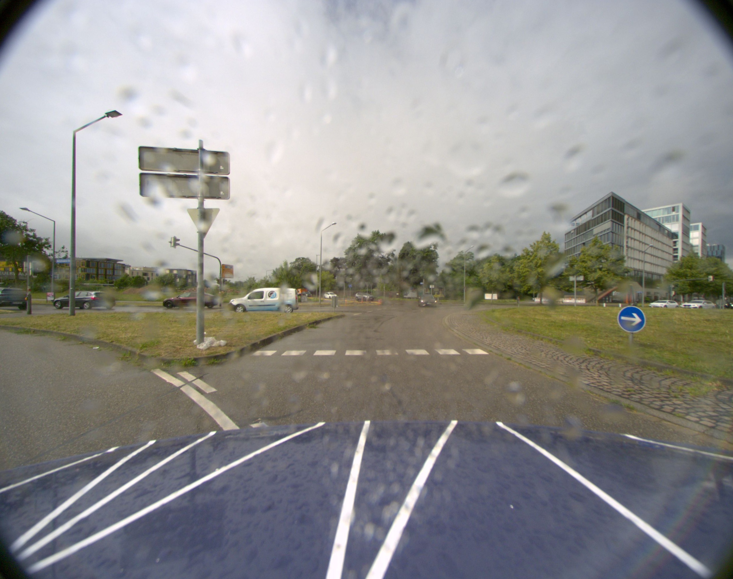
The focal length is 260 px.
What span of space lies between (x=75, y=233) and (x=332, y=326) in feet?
46.2

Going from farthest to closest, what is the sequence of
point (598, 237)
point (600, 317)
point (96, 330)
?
1. point (598, 237)
2. point (600, 317)
3. point (96, 330)

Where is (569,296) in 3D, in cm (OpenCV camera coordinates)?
(4966, 98, 6357)

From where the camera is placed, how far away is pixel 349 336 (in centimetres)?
934

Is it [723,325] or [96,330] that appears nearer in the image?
[96,330]

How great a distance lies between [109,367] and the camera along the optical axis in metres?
5.60

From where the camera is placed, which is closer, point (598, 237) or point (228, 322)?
point (228, 322)

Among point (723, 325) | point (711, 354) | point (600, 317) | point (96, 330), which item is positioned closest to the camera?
point (711, 354)

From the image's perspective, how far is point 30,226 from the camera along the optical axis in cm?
2981

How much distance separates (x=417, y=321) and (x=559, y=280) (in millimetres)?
43916

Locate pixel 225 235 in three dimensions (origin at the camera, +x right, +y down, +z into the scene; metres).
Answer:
(-3.78, -1.51, 6.85)

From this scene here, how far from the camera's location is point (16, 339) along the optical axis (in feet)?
28.2

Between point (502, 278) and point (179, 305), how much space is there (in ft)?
158

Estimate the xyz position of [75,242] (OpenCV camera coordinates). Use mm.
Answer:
(-14873, -2523, 13107)

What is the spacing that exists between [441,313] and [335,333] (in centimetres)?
1082

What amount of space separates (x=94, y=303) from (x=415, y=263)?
5109cm

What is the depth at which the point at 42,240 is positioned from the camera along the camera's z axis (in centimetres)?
3117

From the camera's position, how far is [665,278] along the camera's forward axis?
55.3 metres

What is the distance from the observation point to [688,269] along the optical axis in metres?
51.9

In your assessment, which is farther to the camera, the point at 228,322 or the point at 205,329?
the point at 228,322

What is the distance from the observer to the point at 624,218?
239ft

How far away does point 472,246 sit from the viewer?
152ft

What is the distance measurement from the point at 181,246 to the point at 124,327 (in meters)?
15.5
